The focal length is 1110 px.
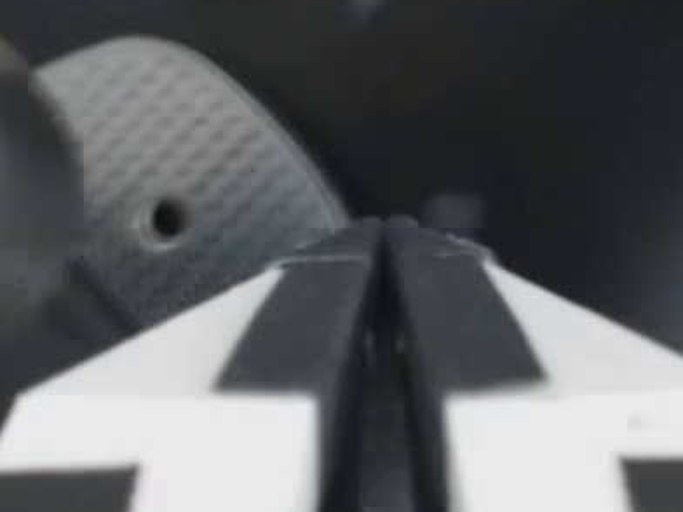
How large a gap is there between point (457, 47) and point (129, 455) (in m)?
0.281

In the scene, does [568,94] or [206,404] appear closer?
[206,404]

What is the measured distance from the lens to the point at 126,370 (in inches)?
2.97

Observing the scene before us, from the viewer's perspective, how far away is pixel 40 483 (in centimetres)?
6.2

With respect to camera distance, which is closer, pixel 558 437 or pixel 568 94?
pixel 558 437

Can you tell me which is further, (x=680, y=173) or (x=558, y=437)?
(x=680, y=173)

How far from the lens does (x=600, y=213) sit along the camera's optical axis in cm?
32.0

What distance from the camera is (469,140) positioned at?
0.330 metres

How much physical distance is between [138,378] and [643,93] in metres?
0.268

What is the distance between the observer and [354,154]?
339 millimetres

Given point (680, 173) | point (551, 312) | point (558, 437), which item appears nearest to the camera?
point (558, 437)

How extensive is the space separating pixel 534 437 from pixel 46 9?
33.9cm

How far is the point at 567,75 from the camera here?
0.322m

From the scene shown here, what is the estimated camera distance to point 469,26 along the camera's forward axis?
33.0cm

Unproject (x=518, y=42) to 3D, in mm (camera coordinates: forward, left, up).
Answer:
(326, -52, 64)

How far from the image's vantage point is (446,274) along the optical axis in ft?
0.315

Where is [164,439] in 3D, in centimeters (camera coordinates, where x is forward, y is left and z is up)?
(6.5, 1.0, -1.1)

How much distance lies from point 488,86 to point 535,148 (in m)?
0.024

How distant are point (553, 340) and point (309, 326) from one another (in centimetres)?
1.8

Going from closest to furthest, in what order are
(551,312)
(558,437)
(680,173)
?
(558,437), (551,312), (680,173)

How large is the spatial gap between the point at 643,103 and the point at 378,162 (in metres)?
0.080

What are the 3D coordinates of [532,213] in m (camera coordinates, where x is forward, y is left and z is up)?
(0.326, -0.056, 0.013)

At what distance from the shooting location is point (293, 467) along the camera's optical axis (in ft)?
0.204
